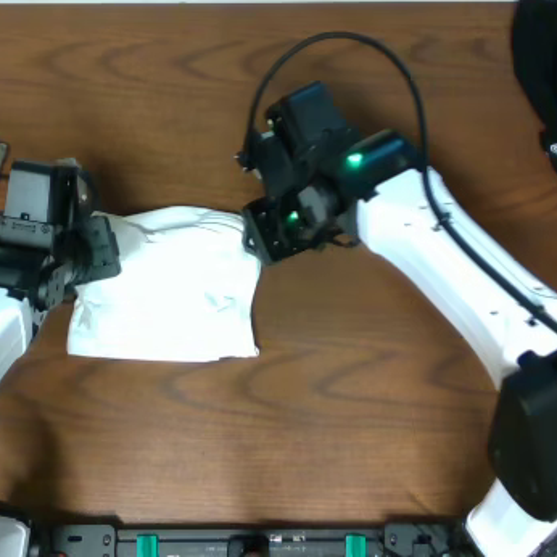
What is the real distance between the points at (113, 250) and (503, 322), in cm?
39.9
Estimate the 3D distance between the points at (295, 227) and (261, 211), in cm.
4.1
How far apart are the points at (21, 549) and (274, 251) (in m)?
0.367
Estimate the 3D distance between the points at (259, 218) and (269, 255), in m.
0.039
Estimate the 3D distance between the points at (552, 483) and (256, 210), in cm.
37.8
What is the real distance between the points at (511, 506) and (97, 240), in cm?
44.4
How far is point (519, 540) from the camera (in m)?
0.594
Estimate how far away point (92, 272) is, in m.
0.754
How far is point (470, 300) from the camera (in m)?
0.488
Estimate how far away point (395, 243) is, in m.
0.549
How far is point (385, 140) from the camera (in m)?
0.588
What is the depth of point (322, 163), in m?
0.589
